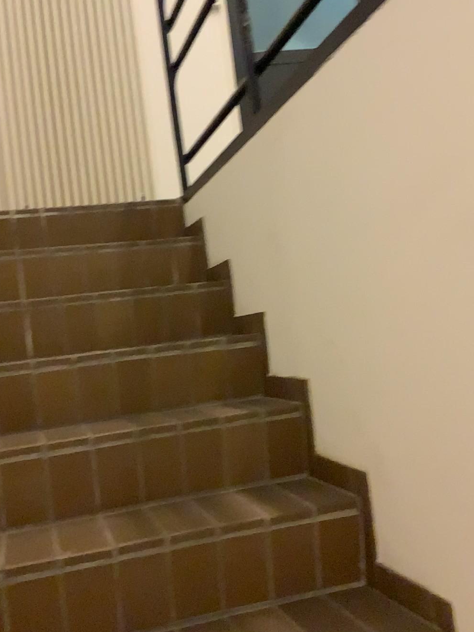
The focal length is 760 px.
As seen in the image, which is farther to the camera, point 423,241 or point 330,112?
point 330,112

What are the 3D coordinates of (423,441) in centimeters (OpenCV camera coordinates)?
(34, 23, 140)

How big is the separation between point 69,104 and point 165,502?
9.23 feet

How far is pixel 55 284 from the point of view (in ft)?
8.22

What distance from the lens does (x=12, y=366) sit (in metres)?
2.08

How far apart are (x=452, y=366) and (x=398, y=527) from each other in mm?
425

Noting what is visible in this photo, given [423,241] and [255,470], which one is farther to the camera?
[255,470]

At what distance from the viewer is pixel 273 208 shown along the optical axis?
81.0 inches

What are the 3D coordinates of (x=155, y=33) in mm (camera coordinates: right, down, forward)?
(-443, -1529, 4073)

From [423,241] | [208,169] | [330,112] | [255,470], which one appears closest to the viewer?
[423,241]

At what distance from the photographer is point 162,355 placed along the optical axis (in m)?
2.10

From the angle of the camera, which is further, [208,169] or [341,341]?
[208,169]

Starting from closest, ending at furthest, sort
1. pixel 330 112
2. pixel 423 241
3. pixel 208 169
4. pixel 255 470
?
pixel 423 241 < pixel 330 112 < pixel 255 470 < pixel 208 169

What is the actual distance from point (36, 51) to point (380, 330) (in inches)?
125

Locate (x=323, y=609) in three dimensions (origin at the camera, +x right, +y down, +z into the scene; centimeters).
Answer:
(17, 57, 152)

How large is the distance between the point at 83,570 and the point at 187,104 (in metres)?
2.96

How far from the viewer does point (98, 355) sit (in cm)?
209

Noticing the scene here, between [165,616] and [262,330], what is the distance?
873mm

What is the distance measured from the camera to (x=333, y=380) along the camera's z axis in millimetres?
1767

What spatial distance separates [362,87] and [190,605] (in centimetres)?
108

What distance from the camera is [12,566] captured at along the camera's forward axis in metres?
1.47

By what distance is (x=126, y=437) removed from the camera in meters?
1.80

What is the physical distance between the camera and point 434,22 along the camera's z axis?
1223mm
